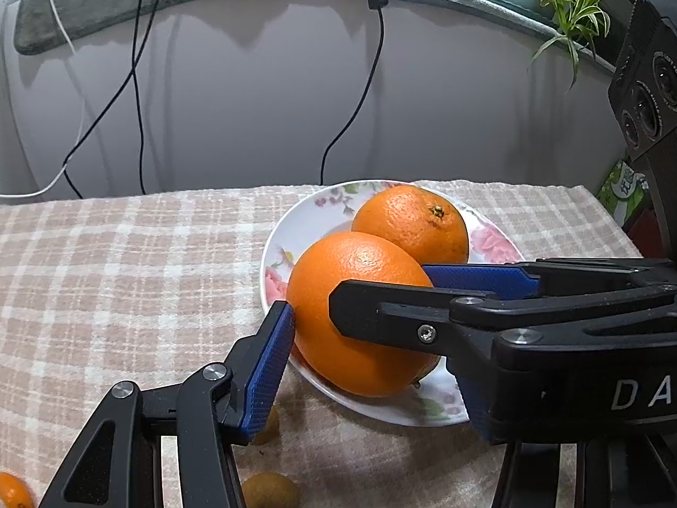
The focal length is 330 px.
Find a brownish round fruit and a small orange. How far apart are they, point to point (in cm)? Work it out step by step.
Brownish round fruit: at (272, 498), depth ≈ 9.6 cm
Small orange: at (406, 215), depth ≈ 18.4 cm
Difference in the image plane ≈ 13.2 cm
Depth difference = 18.4 - 9.6 = 8.8 cm
Straight-line distance = √(difference in the image plane² + depth difference²) = √(13.2² + 8.8²) = 15.9 cm
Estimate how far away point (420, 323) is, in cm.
8.0
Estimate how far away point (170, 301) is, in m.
0.174
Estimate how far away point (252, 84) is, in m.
0.348
